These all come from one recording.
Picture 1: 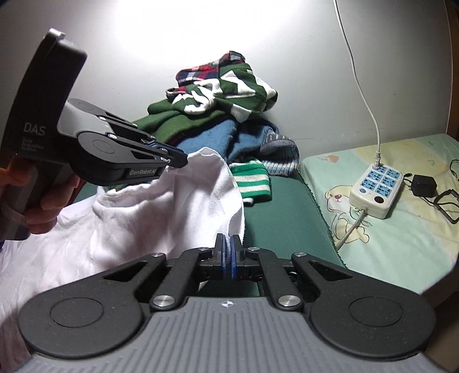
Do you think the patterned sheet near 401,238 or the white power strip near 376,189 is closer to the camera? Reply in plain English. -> Comparing the patterned sheet near 401,238 and the white power strip near 376,189, the smaller distance from the camera belongs to the patterned sheet.
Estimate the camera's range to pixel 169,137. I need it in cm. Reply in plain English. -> Along the camera's viewing axis, pixel 169,137 is 29.1 centimeters out.
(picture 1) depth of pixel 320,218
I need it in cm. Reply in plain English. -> Pixel 320,218 lies at roughly 26.8 centimeters from the camera.
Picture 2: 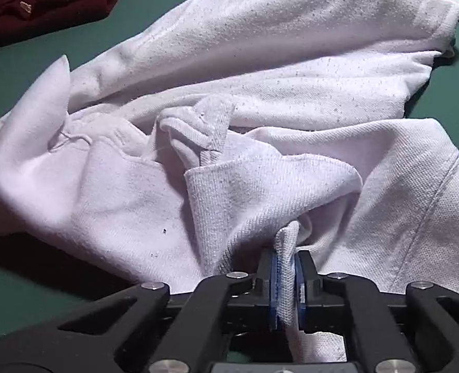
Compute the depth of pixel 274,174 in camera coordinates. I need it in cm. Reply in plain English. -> The depth of pixel 274,174 is 16.0 centimeters.
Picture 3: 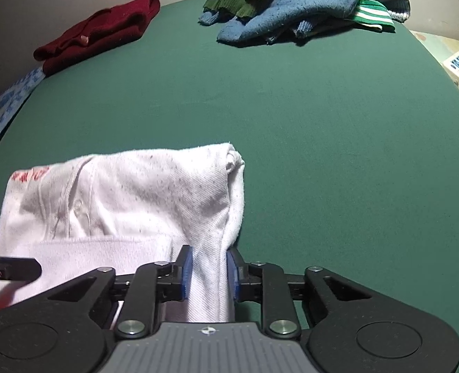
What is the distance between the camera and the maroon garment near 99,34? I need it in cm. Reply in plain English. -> The distance from the camera to the maroon garment near 99,34 comes out to 41.4 centimeters.
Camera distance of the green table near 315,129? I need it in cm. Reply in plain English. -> The green table near 315,129 has a depth from the camera of 21.6 centimeters.
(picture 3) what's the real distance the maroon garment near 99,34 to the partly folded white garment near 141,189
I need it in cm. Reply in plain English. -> From the maroon garment near 99,34 to the partly folded white garment near 141,189 it is 44.1 centimeters.
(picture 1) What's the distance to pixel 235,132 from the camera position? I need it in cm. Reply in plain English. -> Looking through the camera, pixel 235,132 is about 35.2 centimeters away.
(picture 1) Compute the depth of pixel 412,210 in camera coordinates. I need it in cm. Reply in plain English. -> Seen from the camera, pixel 412,210 lies at a depth of 34.6 centimeters.
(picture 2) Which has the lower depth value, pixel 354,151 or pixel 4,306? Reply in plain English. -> Of pixel 354,151 and pixel 4,306, the one in front from the camera's view is pixel 354,151.
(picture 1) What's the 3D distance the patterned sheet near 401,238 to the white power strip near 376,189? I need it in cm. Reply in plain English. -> A string stretched from the patterned sheet near 401,238 to the white power strip near 376,189 would measure 12.5 centimeters.
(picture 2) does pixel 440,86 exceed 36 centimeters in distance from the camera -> no
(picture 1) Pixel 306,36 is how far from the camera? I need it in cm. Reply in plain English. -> Looking through the camera, pixel 306,36 is about 42.6 centimeters away.
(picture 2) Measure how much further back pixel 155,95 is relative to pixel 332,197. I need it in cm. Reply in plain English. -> From the viewpoint, pixel 155,95 is farther than pixel 332,197 by approximately 14.8 centimeters.
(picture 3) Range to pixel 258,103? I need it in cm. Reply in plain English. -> Relative to the camera, pixel 258,103 sits at a depth of 24.7 centimeters.
